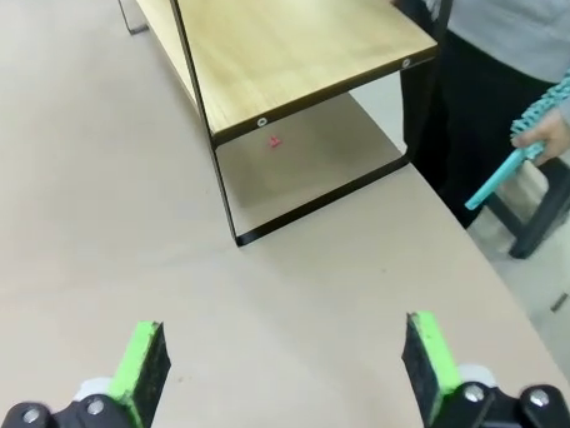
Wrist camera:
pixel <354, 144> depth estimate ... 48.7 centimeters
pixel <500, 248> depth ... 133.7 centimeters
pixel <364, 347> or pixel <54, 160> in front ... pixel <364, 347>
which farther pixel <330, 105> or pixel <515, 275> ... pixel <515, 275>
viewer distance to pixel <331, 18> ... 35.4 centimeters
